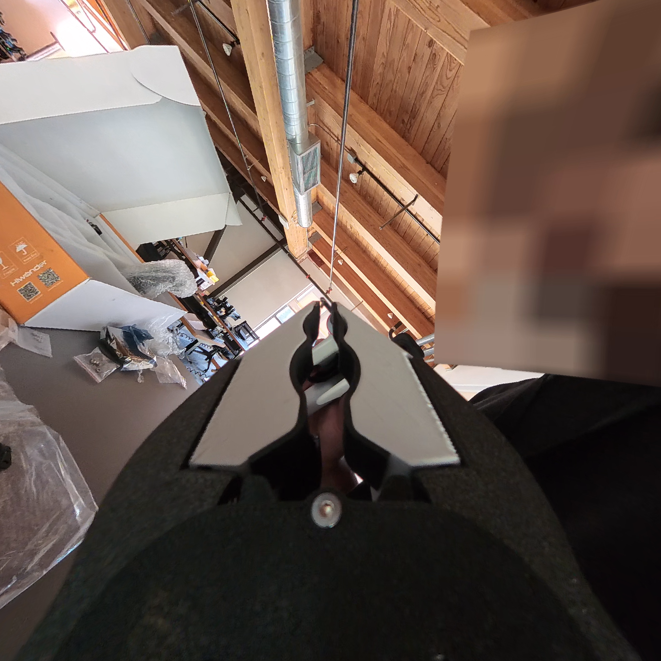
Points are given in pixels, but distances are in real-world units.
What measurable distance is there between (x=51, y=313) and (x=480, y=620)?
17.70 inches

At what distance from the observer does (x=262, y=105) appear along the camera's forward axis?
3064 mm

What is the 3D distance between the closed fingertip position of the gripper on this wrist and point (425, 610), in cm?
12.6

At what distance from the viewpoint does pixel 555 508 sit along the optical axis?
193mm

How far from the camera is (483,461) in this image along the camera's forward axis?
0.064 metres

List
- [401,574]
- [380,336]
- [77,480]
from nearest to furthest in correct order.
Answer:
[401,574], [380,336], [77,480]

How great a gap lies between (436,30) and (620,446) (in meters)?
2.419

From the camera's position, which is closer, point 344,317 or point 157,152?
point 344,317

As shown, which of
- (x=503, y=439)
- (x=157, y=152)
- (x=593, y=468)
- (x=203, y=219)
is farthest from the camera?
(x=203, y=219)

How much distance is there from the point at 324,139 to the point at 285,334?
4469mm

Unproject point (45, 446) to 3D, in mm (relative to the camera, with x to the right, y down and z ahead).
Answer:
(-239, 97, 233)

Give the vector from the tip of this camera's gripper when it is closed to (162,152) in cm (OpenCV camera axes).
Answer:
(-29.5, -29.8, 33.4)

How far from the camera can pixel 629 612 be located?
140mm

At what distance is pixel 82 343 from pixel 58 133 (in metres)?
0.314

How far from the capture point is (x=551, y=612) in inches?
1.58

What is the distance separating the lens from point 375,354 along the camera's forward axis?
9.7 centimetres

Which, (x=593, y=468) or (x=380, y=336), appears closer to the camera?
(x=380, y=336)

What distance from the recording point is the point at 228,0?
9.866 feet

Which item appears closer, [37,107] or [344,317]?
[344,317]

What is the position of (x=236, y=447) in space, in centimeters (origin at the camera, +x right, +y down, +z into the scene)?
(-2.2, 2.8, 6.6)

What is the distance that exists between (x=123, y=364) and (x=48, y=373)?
0.126m

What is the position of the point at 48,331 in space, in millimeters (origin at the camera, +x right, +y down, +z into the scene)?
(-344, 1, 338)

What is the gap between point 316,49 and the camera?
2853 millimetres

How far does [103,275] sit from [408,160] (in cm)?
293.6

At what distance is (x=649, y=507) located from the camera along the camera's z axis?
162 mm

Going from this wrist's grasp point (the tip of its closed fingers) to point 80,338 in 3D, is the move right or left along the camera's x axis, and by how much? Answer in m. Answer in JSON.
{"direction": "left", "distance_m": 0.343}

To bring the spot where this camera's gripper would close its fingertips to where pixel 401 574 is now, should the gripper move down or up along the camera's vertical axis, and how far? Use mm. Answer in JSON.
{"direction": "down", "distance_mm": 53}
